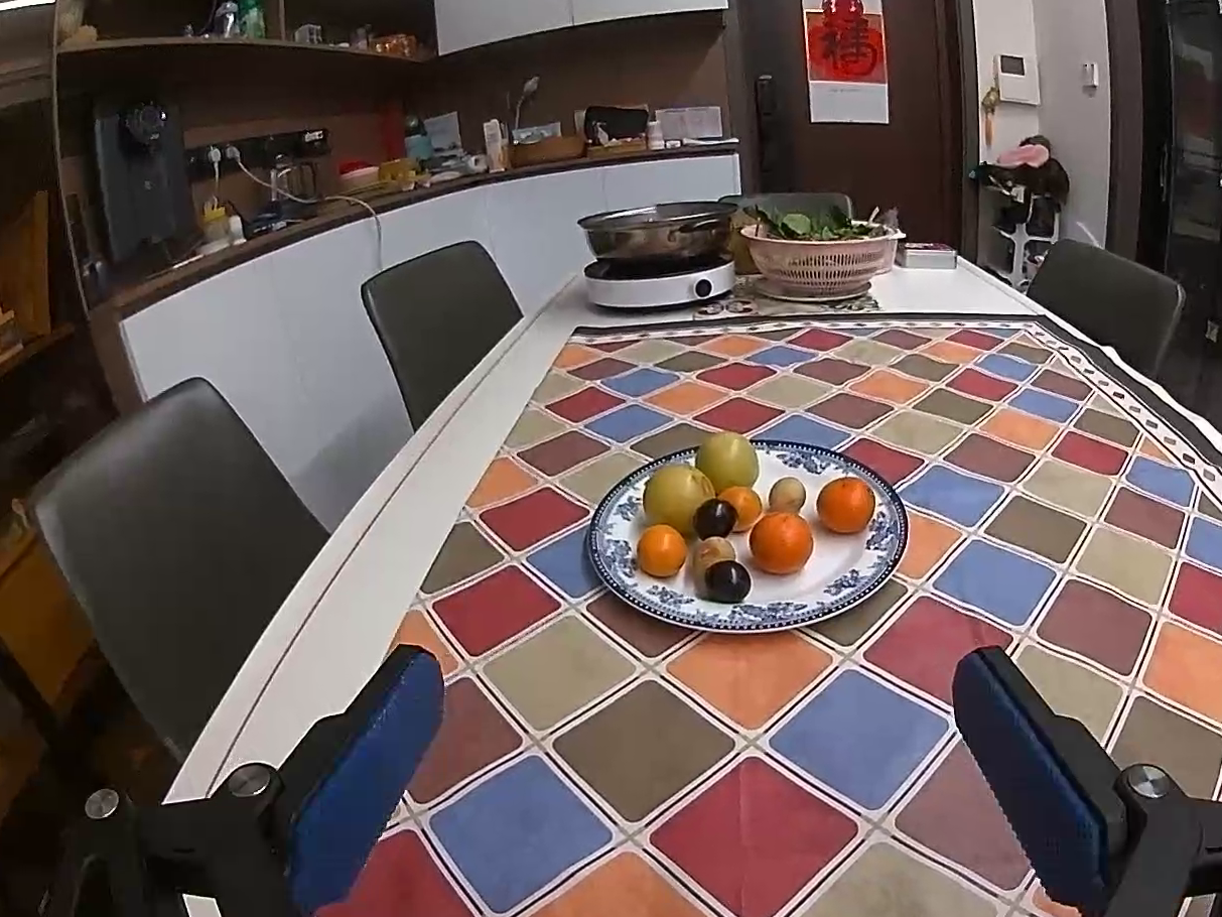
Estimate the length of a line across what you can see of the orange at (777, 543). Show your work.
True size ≈ 3.9 cm
Opposite edges: (750, 543), (813, 543)
Size in the image = 813 - 750 = 63 px
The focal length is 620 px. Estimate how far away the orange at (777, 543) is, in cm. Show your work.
Depth = focal length · true size / size in the image = 620 · 3.9 / 63 = 38.4 cm
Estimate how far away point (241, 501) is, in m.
0.677
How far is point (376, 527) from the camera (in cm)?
47.0
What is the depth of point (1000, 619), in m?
0.331
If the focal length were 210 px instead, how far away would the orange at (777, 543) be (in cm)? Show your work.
Depth = focal length · true size / size in the image = 210 · 3.9 / 63 = 13.0 cm
